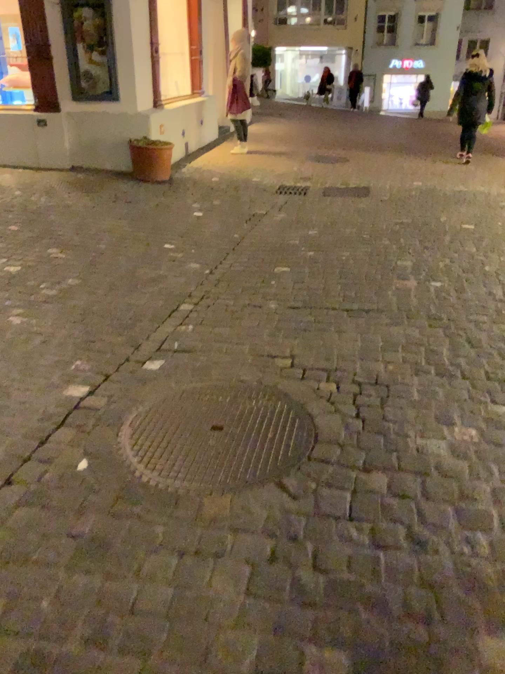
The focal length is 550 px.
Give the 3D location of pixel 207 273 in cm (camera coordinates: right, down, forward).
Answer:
(-29, -37, 370)

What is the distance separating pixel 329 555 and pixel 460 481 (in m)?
0.55

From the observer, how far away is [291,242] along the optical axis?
438 centimetres

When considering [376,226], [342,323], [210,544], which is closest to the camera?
[210,544]

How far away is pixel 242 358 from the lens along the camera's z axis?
8.65ft

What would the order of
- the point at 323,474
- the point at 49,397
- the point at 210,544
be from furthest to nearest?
the point at 49,397, the point at 323,474, the point at 210,544

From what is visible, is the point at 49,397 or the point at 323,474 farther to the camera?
the point at 49,397

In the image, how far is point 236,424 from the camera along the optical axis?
83.8 inches

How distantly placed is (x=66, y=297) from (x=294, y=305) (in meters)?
1.34

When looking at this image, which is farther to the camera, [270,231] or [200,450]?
[270,231]

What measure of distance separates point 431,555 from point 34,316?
2330 mm

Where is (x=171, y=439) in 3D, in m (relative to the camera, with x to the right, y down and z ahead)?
(-0.30, 0.40, 2.04)

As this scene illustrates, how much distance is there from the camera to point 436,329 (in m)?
2.92

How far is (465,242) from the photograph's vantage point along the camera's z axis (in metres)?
4.43

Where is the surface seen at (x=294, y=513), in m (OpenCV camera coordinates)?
(0.13, 0.56, 1.70)

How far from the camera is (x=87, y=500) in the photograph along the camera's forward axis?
1751 millimetres

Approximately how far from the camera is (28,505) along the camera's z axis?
1739mm

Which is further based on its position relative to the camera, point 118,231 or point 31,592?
point 118,231

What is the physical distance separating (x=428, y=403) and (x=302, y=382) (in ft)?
1.74

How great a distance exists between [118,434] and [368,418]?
955mm

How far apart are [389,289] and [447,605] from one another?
2.28m

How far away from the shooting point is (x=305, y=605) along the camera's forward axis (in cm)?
140

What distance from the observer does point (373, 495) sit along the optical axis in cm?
177
